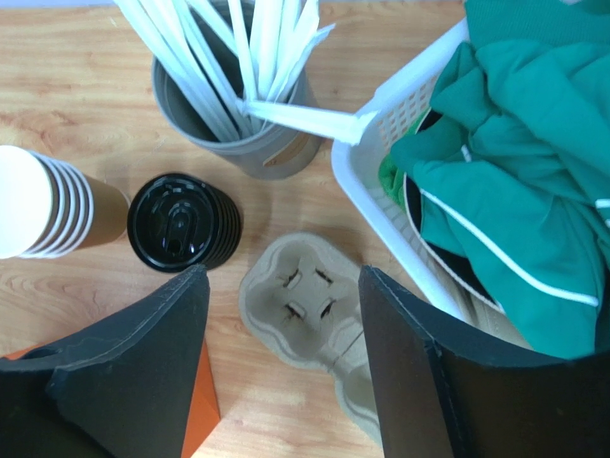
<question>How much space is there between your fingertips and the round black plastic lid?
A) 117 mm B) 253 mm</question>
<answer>B) 253 mm</answer>
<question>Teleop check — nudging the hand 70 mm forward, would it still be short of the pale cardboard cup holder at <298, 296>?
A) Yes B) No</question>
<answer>A) Yes</answer>
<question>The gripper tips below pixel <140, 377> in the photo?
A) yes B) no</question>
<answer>B) no</answer>
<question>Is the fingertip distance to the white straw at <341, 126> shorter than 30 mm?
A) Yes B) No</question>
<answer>B) No</answer>
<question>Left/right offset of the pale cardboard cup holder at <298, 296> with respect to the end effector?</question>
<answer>Right by 15 mm.</answer>
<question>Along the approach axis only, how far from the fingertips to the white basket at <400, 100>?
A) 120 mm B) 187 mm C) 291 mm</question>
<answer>B) 187 mm</answer>
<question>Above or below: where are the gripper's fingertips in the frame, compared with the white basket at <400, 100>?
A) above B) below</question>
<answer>B) below</answer>
